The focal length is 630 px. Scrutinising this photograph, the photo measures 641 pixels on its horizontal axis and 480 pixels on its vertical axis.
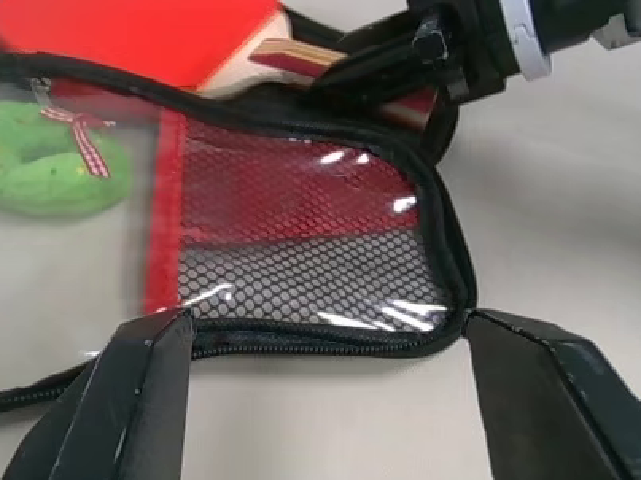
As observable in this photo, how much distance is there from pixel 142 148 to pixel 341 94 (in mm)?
100

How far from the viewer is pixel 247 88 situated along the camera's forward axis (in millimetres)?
316

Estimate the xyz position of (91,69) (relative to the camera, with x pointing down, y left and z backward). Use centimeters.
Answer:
(-7.5, 10.0, -27.0)

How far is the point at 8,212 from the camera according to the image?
237 millimetres

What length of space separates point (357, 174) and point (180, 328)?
189mm

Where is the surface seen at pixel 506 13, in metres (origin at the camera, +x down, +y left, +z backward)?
(-0.089, -0.073, -0.254)

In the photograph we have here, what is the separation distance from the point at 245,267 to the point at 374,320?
0.05 meters

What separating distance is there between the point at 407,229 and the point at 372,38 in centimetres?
10.1

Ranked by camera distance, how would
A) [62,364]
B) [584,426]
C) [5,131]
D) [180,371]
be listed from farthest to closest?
[5,131] > [62,364] > [180,371] > [584,426]

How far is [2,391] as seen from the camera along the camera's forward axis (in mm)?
170

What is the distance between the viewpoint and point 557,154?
13.05 inches

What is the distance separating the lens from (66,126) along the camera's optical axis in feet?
0.85

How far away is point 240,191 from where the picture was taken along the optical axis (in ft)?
0.84

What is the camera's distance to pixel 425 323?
228 mm

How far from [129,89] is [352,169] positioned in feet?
0.34

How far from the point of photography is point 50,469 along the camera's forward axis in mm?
60

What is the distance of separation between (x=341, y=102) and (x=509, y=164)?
89 mm

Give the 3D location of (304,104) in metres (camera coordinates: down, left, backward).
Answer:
(-0.067, 0.008, -0.314)

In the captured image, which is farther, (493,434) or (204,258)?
(204,258)

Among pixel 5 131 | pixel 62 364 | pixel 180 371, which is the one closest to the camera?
pixel 180 371

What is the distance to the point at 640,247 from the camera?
0.941 ft

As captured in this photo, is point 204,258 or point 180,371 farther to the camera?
point 204,258

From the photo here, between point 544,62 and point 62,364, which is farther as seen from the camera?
point 544,62
